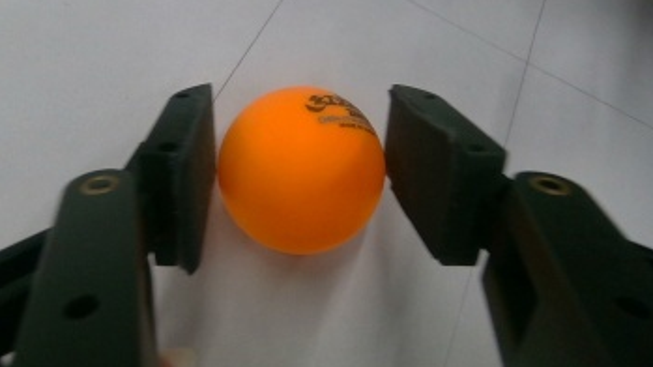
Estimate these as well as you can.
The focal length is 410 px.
**Question:** What depth does the camera see the orange ball seen at [300, 165] at? Give it in cm.
**Answer:** Looks like 8.2 cm.

**Question:** From this photo, how wide is the orange ball seen at [300, 165]? Give it in cm.
**Answer:** Roughly 3.5 cm.

